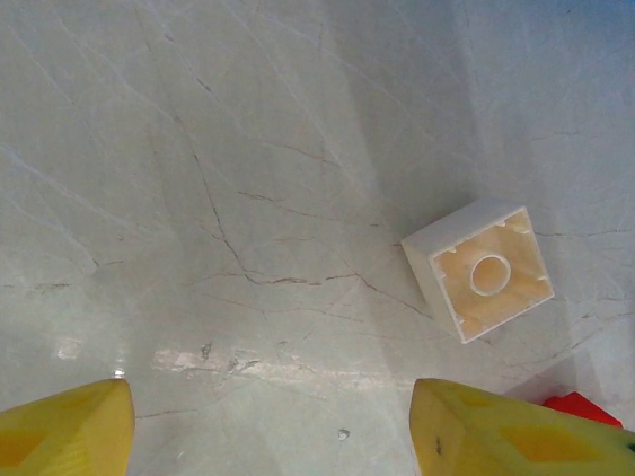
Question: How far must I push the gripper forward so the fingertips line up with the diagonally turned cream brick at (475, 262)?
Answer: 4.4 cm

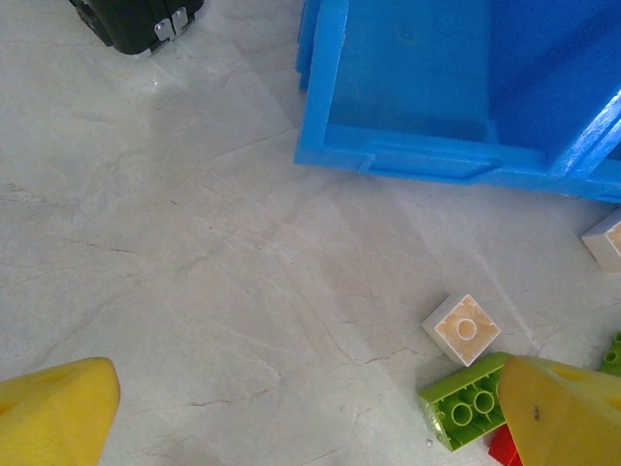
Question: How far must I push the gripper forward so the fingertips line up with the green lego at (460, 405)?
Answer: 9.0 cm

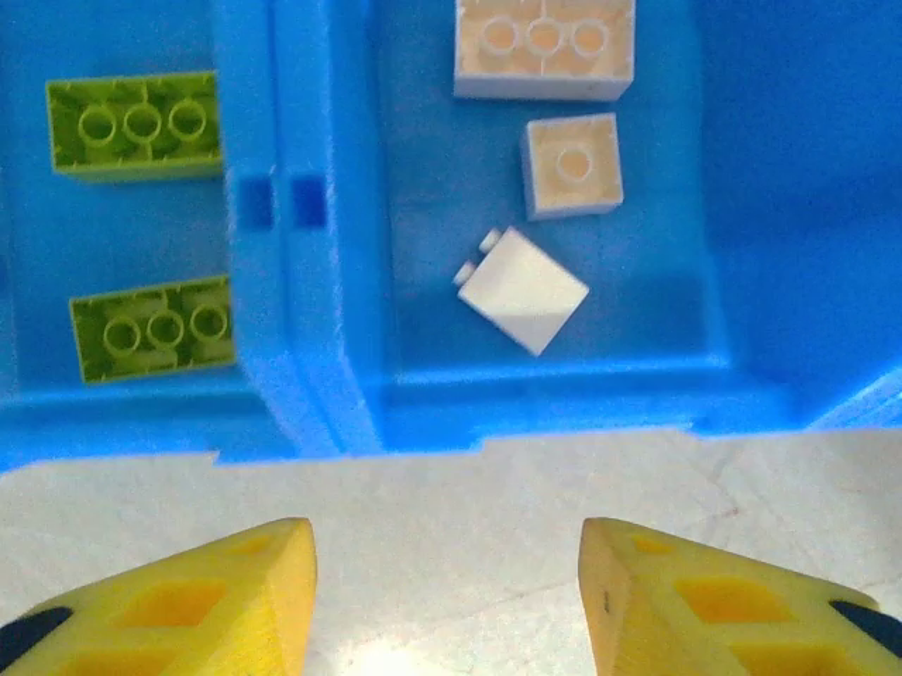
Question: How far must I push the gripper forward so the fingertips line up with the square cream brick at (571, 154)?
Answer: 14.0 cm

